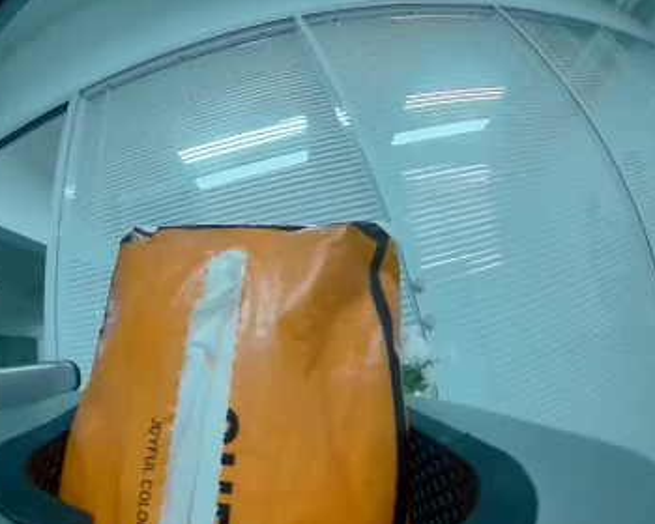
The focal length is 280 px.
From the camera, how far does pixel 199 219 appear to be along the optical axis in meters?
0.770

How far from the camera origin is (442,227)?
79.2 cm

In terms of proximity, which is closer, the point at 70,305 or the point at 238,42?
the point at 70,305

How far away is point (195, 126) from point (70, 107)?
0.663 meters

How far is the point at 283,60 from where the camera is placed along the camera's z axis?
94.8 cm

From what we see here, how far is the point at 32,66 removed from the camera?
84.3 centimetres

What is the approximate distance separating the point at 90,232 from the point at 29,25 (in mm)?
1939

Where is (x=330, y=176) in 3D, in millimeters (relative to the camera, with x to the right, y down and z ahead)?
(14, -249, 825)

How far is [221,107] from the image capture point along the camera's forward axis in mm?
877

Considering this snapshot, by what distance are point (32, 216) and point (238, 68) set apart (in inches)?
51.08

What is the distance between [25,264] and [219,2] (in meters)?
1.697

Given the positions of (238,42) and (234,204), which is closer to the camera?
(234,204)

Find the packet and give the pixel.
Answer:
[242, 465]

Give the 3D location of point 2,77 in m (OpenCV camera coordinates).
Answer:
(-1.956, -1.219, 0.814)

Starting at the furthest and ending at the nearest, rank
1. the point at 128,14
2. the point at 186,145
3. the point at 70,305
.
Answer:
the point at 128,14 > the point at 186,145 > the point at 70,305

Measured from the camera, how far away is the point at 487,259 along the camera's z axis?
77.8 centimetres

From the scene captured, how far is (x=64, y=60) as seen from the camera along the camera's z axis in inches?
33.65

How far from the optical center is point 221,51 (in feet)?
3.126
